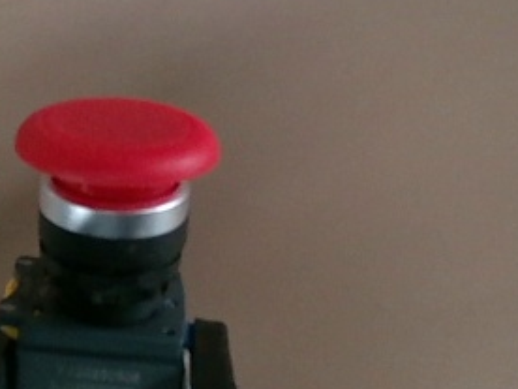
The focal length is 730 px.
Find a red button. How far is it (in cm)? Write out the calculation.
Position in the image: (111, 151)
Opposite edges: (17, 154), (218, 154)
Size in the image = 218 - 17 = 201 px
Actual size ≈ 4.3 cm
Distance = focal length × actual size / size in the image = 730 × 4.3 / 201 = 15.6 cm
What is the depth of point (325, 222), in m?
0.456
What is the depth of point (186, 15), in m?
0.426
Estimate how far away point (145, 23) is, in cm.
42.5
